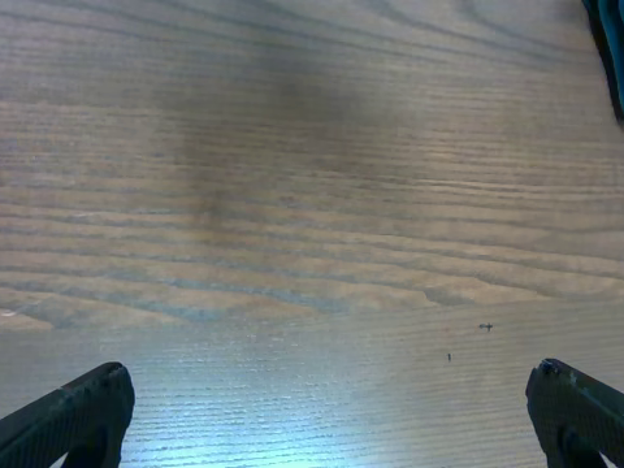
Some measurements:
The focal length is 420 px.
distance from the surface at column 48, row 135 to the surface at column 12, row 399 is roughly 6.4 inches
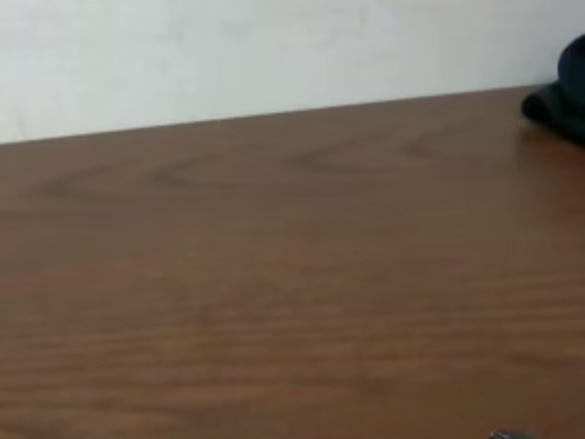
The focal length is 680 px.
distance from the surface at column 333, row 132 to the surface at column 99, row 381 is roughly 13.3 inches
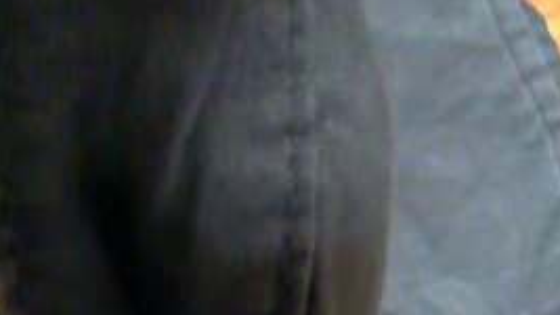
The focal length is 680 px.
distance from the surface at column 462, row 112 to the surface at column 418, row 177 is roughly 1.2 inches
